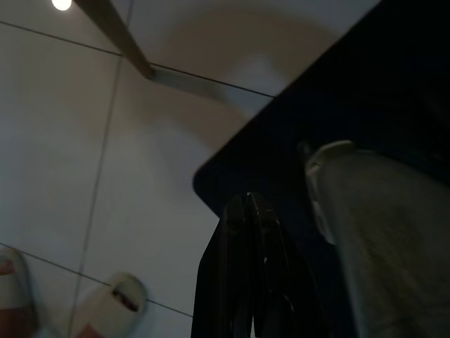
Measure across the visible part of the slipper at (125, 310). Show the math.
Actual span ≈ 9.9 cm
Edges: (101, 298), (140, 318)
Span in pixels = √((140 - 101)² + (318 - 298)²) = 44 px
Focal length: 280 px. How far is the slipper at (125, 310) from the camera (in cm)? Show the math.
Depth = focal length · actual span / span in pixels = 280 · 9.9 / 44 = 63.0 cm
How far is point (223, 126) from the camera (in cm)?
57.8
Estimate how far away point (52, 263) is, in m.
0.665
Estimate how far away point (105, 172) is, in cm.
62.3
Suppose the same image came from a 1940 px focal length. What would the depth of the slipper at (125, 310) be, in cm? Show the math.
Depth = focal length · actual span / span in pixels = 1940 · 9.9 / 44 = 436.5 cm
